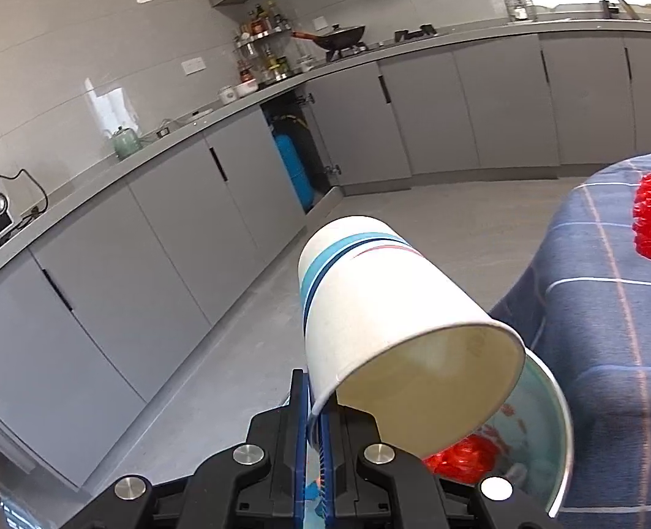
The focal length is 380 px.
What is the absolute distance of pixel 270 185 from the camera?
5.514 feet

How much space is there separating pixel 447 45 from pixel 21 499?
8.807 feet

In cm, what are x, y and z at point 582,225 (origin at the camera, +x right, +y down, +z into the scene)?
(25.6, -4.3, 31.3)

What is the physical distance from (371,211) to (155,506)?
195.8cm

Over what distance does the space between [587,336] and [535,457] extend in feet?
0.342

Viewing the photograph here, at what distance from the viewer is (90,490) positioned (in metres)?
0.900

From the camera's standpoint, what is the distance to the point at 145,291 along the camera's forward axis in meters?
1.132

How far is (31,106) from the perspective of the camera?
1.159 m

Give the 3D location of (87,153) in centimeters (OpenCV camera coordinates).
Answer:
(-107.6, -52.7, 143.0)

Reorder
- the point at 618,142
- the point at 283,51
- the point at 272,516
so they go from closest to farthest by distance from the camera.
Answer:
1. the point at 272,516
2. the point at 618,142
3. the point at 283,51

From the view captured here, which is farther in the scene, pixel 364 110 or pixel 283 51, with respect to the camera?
pixel 283 51

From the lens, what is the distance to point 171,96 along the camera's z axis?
71.52 inches

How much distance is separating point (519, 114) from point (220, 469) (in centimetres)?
188.8

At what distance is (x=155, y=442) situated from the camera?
1.049 m

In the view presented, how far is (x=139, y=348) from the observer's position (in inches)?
43.39

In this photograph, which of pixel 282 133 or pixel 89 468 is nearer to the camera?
pixel 89 468

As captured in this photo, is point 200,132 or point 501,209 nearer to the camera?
point 200,132

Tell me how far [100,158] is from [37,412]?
3.876 ft

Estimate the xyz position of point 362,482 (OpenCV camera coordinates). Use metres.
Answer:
(0.008, 0.046, 0.071)

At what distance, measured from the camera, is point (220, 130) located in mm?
1406

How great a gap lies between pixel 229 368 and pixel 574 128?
6.016ft

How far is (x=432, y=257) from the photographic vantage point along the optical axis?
1.442 metres

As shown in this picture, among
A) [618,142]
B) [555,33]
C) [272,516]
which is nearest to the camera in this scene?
[272,516]
